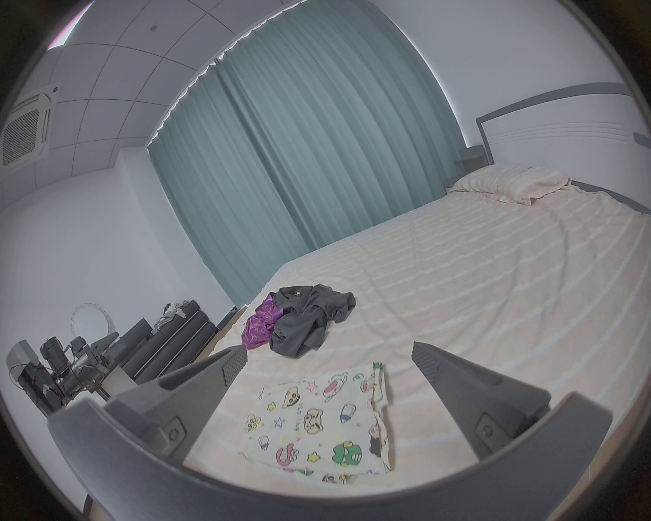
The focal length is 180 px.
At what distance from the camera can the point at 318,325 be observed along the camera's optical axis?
51.8cm

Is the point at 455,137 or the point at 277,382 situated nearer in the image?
the point at 277,382

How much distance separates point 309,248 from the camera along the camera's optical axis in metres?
1.831

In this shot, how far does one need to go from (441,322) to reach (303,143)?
5.417 ft

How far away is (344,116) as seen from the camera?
1.232 m

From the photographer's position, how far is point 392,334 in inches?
15.39

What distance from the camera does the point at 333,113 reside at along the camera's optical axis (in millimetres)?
1237

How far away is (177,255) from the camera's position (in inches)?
72.74

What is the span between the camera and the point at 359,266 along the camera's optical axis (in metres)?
0.812

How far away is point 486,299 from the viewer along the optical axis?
1.032ft

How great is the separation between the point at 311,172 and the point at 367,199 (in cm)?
56.8

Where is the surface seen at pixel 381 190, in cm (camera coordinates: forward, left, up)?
(145.8, -50.0, 62.3)

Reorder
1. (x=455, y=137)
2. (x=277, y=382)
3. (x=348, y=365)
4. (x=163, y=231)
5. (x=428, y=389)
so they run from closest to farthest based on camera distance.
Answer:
(x=428, y=389), (x=348, y=365), (x=277, y=382), (x=455, y=137), (x=163, y=231)

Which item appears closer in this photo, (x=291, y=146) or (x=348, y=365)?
(x=348, y=365)

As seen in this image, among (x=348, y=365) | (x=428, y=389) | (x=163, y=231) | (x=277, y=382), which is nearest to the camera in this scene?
(x=428, y=389)

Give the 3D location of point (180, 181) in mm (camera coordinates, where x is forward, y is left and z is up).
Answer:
(1751, 1863, 1021)

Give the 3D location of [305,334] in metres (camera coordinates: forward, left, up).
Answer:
(0.474, 0.055, -0.207)

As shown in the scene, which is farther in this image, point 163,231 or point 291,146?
point 163,231

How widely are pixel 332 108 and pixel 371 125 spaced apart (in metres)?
0.362

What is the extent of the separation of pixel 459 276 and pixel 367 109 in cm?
152.1

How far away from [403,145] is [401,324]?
150.9cm

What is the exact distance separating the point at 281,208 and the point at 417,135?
4.736ft

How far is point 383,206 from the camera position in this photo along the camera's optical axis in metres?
1.513
